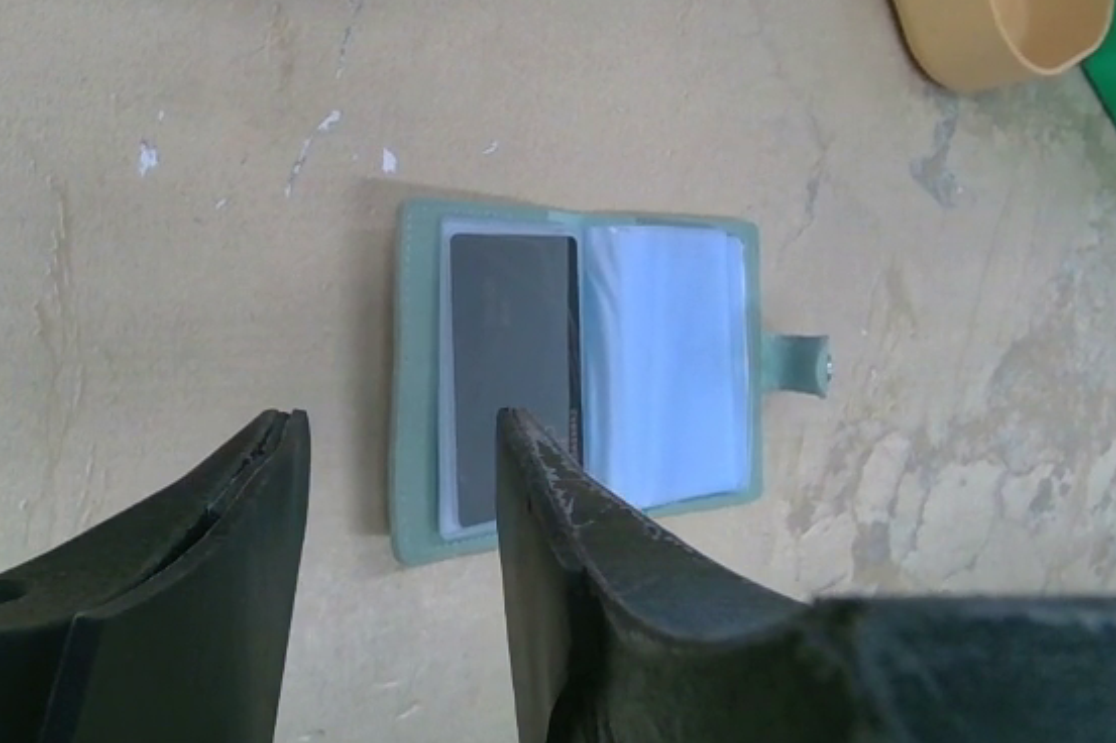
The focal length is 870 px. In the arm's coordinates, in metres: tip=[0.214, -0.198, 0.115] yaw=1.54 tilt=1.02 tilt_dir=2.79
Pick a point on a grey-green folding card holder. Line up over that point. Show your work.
Grey-green folding card holder: at (578, 315)
Where the gripper would land: (240, 408)
Error right in the picture: about 0.106 m
Error up in the picture: about 0.029 m
Picture right, in the arm's axes = (cos(yaw), sin(yaw)) = (cos(1.54), sin(1.54)) = (0.031, 1.000)
Picture up, in the arm's axes = (-sin(yaw), cos(yaw)) = (-1.000, 0.031)
Move = error right * picture right + error up * picture up = 0.106 * (0.031, 1.000) + 0.029 * (-1.000, 0.031) = (-0.026, 0.107) m
Goal = tip + move = (0.214, -0.198) + (-0.026, 0.107) = (0.188, -0.091) m
Length of the move = sqrt((-0.026)^2 + 0.107^2) = 0.110 m
Lined up before the move (within 0.02 m)? 0.110 >= 0.02, so no
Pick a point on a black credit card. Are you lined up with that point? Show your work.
Black credit card: at (511, 269)
Where the gripper would land: (240, 408)
Error right in the picture: about 0.078 m
Error up in the picture: about 0.042 m
Picture right, in the arm's axes = (cos(yaw), sin(yaw)) = (cos(1.54), sin(1.54)) = (0.031, 1.000)
Picture up, in the arm's axes = (-sin(yaw), cos(yaw)) = (-1.000, 0.031)
Move = error right * picture right + error up * picture up = 0.078 * (0.031, 1.000) + 0.042 * (-1.000, 0.031) = (-0.040, 0.079) m
Goal = tip + move = (0.214, -0.198) + (-0.040, 0.079) = (0.174, -0.119) m
Length of the move = sqrt((-0.040)^2 + 0.079^2) = 0.089 m
Lined up (within 0.02 m)? 0.089 >= 0.02, so no
